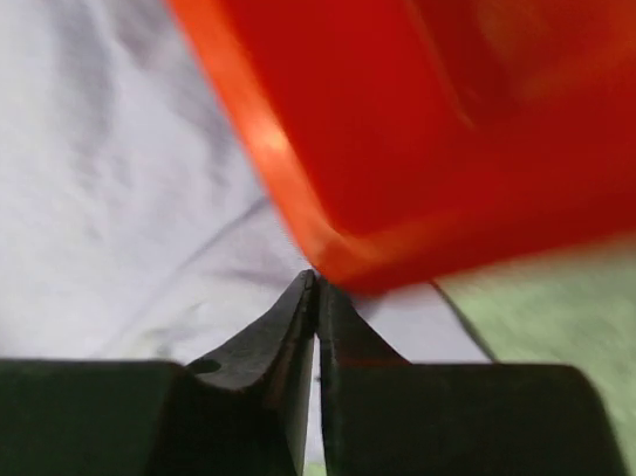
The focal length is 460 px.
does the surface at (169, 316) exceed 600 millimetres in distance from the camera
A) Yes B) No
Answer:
B
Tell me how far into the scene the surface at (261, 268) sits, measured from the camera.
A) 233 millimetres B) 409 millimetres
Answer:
A
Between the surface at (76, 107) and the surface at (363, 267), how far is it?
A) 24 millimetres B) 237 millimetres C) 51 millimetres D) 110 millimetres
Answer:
B
